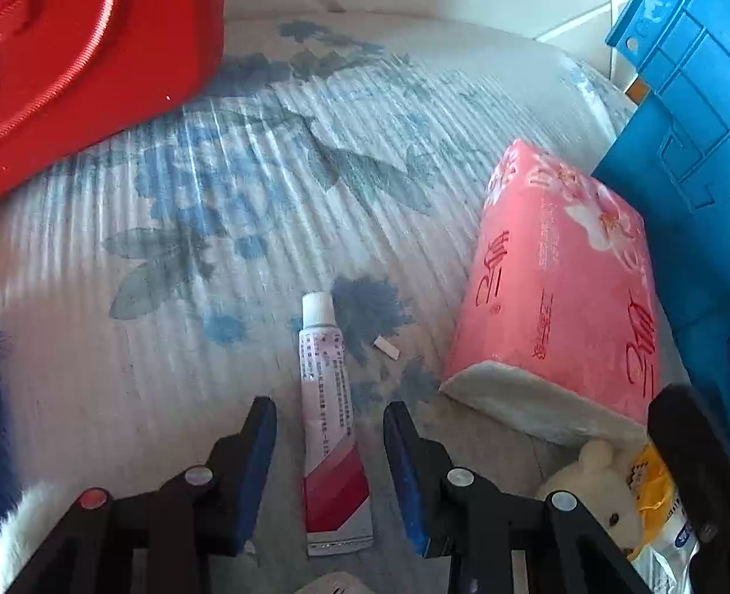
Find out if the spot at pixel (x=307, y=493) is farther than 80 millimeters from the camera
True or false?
true
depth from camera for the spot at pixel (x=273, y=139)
17.1 centimeters
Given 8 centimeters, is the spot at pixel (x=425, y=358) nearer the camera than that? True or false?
false
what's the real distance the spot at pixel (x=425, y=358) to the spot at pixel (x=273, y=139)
13.3 centimeters
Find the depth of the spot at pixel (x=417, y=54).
24.7 centimeters
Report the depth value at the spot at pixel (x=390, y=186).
17.4 centimeters
